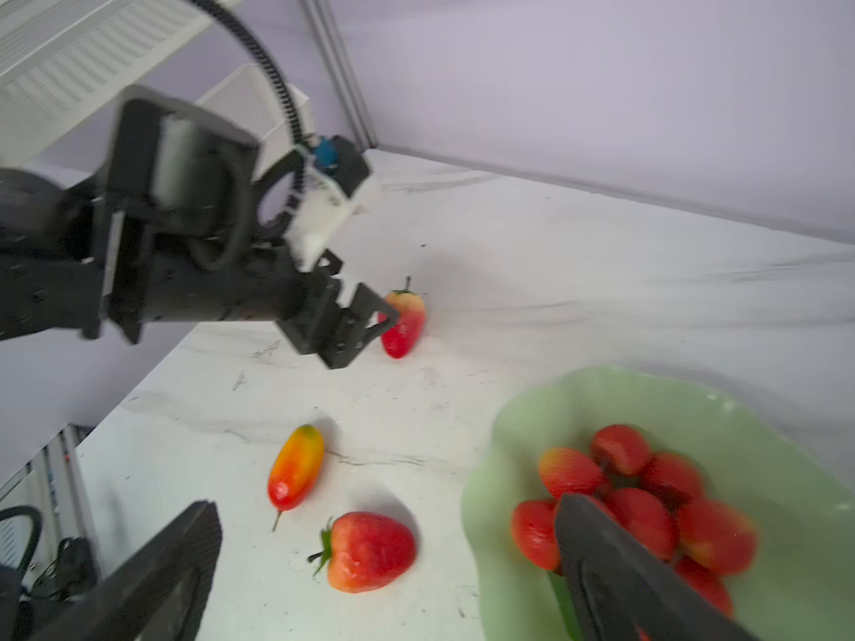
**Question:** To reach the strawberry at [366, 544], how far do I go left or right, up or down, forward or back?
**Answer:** 0.5 in to the left, 8.1 in down, 4.8 in forward.

